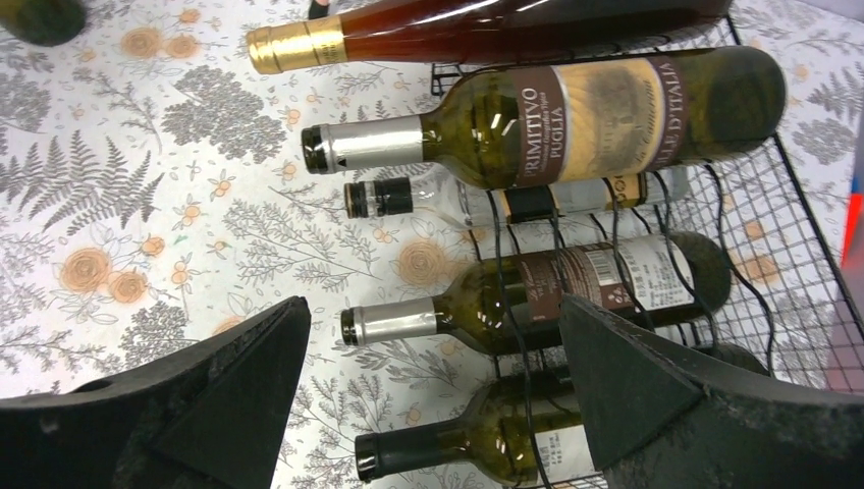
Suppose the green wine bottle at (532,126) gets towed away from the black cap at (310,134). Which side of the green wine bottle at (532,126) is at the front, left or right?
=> right
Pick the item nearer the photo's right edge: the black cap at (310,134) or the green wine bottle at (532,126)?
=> the green wine bottle
